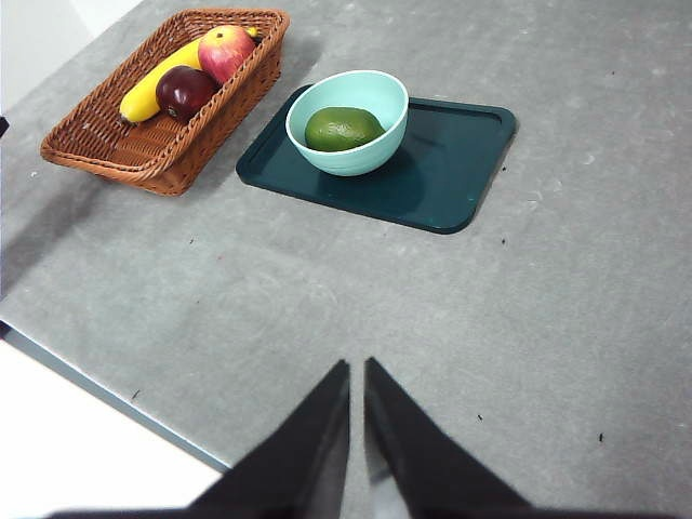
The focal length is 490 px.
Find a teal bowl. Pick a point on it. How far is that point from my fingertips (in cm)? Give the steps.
Where the fingertips would meet: pixel (358, 375), depth ≈ 12.3 cm
Teal bowl: pixel (373, 91), depth ≈ 49.9 cm
Ahead = object depth − fingertip depth = 49.9 − 12.3 = 37.6 cm
Right of the fingertips ≈ 1.8 cm
Down from the fingertips ≈ -20.0 cm
Straight-line distance = √(ahead² + right² + down²) = √(37.6² + 1.8² + (-20.0)²) = 42.6 cm
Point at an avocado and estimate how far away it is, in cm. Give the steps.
Pixel: (337, 129)
Edge pixels: (306, 129), (383, 129)
Size in the image = 383 − 306 = 77 px
Real size ≈ 7.5 cm
Depth = focal length × real size / size in the image = 490 × 7.5 / 77 = 47.7 cm
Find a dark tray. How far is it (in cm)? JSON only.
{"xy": [428, 188], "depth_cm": 45.9}
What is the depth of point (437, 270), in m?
0.407
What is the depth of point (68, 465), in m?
0.381
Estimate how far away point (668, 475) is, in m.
0.287
